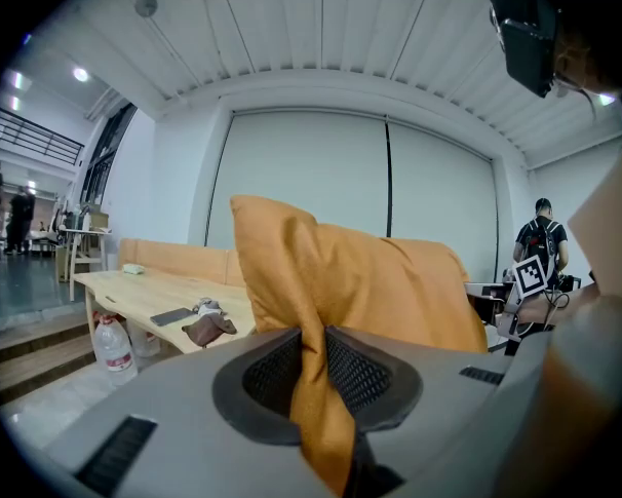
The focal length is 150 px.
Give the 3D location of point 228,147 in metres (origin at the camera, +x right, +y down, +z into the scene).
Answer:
(-0.904, -1.115, 1.401)

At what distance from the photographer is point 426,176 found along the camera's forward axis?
4.244 feet

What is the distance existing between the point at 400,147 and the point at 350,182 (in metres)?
0.727

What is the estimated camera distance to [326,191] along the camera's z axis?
4.399 ft

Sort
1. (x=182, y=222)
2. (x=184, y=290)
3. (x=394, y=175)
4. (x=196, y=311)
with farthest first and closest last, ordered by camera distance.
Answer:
(x=394, y=175) > (x=182, y=222) > (x=184, y=290) > (x=196, y=311)

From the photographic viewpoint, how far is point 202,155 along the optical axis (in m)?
1.174

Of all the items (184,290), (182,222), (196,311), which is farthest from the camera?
(182,222)

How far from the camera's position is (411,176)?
1301mm

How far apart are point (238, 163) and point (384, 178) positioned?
1.455 metres

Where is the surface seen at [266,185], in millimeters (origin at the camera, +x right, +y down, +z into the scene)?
(-421, -602, 1371)

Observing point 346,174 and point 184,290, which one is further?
point 346,174

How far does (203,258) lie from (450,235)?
7.631 feet

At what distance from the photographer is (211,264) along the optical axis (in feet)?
3.644

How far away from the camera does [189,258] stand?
1112 mm

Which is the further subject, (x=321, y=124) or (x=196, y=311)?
(x=321, y=124)

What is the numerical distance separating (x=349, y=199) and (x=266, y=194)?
0.765 meters

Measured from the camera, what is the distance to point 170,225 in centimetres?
117.5

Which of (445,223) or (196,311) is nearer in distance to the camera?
(196,311)

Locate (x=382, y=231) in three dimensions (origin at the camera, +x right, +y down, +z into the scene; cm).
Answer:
(64.1, -15.8, 131.2)

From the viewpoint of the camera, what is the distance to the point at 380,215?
131.5 cm

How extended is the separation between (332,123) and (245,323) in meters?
1.848

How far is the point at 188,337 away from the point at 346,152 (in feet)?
5.607

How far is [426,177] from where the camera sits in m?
1.293
